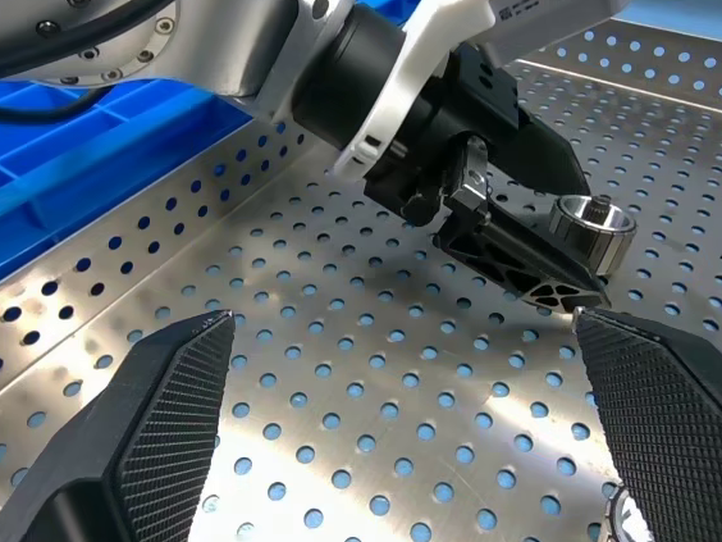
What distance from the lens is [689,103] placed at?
0.339 meters

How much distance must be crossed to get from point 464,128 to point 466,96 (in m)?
0.012

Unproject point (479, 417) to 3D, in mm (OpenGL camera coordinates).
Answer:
(44, -54, -190)

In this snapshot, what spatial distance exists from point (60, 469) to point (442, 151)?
0.162m

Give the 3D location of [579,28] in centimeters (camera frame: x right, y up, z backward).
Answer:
(6.7, 7.5, -15.6)

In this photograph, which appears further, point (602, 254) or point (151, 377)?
point (602, 254)

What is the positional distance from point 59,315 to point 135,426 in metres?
0.172

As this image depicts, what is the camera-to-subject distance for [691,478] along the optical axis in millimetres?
70

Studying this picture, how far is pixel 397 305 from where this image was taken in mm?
224

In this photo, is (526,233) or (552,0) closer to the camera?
(552,0)

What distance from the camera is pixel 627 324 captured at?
0.090 metres

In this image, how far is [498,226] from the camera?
190 mm

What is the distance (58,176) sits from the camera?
0.196 m

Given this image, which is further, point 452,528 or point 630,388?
point 452,528

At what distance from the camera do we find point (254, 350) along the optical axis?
0.209 m

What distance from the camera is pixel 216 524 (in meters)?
0.164

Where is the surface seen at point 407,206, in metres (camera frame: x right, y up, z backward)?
(0.019, 0.026, -0.204)

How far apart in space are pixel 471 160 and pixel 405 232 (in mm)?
81

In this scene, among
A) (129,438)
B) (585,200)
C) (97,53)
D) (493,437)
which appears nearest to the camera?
(129,438)

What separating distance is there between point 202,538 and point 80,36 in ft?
0.494

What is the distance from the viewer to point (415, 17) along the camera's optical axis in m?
0.167

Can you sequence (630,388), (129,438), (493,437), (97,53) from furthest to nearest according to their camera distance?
(493,437), (97,53), (630,388), (129,438)

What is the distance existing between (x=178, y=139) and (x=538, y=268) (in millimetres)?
171
